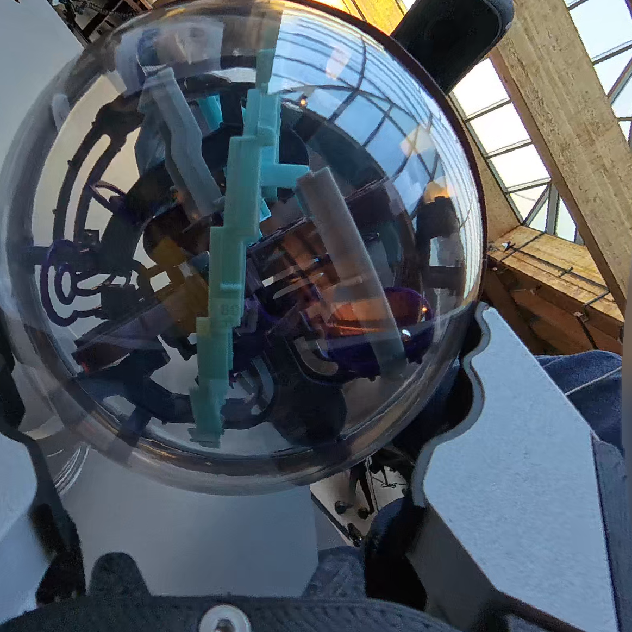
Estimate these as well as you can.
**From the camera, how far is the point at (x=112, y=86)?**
I'd estimate 107 millimetres.

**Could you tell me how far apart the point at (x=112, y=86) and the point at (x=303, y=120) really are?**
Close to 50 millimetres.

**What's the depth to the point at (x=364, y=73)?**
Estimated at 121 millimetres.

